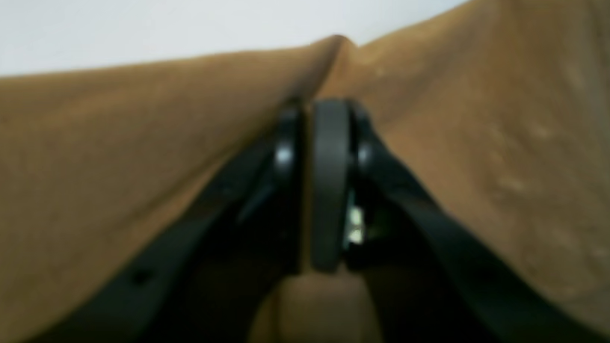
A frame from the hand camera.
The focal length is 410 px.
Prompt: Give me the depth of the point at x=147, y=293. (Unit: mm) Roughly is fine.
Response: It's 61mm away.

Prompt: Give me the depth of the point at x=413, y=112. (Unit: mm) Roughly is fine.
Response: It's 150mm away.

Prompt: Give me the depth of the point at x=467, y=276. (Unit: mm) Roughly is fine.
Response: It's 64mm away.

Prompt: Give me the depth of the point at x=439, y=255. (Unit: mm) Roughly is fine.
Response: It's 68mm away.

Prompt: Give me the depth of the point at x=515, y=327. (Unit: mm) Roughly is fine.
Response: It's 55mm away.

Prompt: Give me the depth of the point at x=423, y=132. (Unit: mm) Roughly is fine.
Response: It's 151mm away.

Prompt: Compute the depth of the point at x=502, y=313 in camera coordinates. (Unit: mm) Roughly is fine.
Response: 58mm from the camera.

